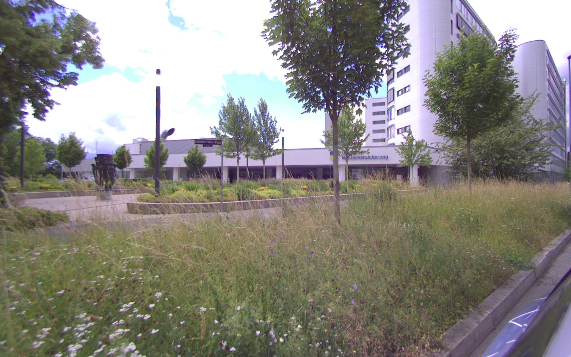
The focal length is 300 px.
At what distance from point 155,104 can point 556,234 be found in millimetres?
14643

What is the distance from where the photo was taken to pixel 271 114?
22825 millimetres

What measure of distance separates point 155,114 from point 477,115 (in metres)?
13.7

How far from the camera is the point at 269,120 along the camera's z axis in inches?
886

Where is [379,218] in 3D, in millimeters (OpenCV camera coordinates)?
(2200, 940, 6629)

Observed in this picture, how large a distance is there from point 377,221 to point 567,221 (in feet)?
18.4

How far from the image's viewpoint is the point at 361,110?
5894 mm

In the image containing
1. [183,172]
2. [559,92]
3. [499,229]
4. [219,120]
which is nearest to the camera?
[499,229]

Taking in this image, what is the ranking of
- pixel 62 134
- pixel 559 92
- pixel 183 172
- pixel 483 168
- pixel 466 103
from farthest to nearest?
pixel 559 92, pixel 183 172, pixel 62 134, pixel 483 168, pixel 466 103

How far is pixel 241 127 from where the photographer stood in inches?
770

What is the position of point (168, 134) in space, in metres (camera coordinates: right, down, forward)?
(-25.33, -8.65, 66.19)

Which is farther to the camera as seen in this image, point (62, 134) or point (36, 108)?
point (62, 134)

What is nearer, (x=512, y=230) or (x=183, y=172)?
(x=512, y=230)

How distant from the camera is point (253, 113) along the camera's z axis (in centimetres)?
2329

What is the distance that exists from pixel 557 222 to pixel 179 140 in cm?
6243

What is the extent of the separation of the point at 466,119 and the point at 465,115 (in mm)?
458

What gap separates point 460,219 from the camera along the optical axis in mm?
6676

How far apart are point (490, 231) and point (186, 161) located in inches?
1591

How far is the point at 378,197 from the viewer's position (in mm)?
8767

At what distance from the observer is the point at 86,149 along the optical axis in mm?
32130

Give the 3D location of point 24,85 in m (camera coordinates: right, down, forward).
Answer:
(-9.22, -3.09, 10.57)

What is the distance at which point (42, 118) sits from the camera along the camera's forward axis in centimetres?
1117

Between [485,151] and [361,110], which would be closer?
[361,110]
